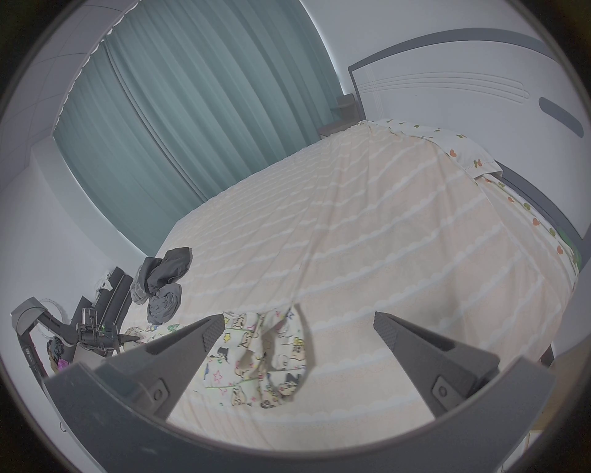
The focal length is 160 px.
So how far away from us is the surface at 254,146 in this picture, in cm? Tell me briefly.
From the lens, the surface at 254,146 is about 136.1 centimetres away.

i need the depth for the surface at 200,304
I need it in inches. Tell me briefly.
Looking through the camera, the surface at 200,304 is about 17.4 inches away.

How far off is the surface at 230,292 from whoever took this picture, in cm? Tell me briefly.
From where the picture was taken, the surface at 230,292 is about 42.4 centimetres away.

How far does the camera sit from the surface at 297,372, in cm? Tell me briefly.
The distance between the lens and the surface at 297,372 is 21.3 centimetres.

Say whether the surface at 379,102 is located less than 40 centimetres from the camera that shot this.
no

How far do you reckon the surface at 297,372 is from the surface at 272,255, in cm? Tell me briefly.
Straight-line distance, the surface at 297,372 to the surface at 272,255: 30.5 centimetres.

